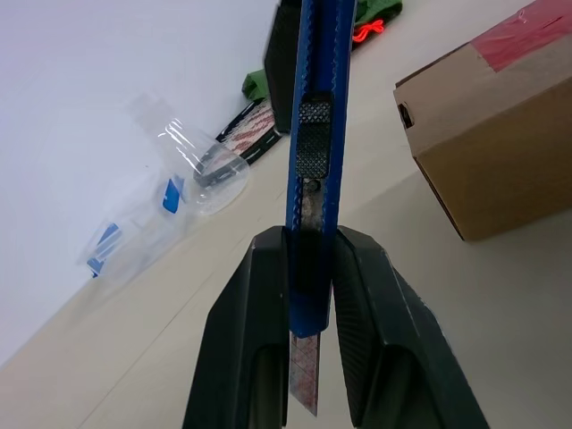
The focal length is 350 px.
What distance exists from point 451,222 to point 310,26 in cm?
13.2

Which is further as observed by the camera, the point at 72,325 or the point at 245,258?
the point at 72,325

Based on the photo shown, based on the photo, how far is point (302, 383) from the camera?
0.107 m

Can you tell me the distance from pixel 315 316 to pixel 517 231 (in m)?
0.129

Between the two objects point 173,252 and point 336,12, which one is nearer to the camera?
point 336,12

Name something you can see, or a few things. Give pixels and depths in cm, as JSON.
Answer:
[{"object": "blue cutter", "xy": [315, 135], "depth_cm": 8.3}]

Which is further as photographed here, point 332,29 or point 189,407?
point 332,29

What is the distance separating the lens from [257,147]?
21.33 inches

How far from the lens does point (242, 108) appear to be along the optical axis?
30.97 inches

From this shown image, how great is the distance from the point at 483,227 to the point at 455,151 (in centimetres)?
4.8

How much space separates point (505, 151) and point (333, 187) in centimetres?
9.9

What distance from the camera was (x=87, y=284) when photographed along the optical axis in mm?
604

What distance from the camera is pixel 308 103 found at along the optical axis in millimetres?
83

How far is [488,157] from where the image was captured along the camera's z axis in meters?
0.145

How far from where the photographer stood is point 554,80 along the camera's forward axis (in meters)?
0.128

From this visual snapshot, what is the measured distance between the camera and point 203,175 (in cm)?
54.1

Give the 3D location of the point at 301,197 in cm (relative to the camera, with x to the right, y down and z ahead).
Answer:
(0.4, -0.5, 8.6)

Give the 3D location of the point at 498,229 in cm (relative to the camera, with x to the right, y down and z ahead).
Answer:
(10.3, 0.6, 16.9)
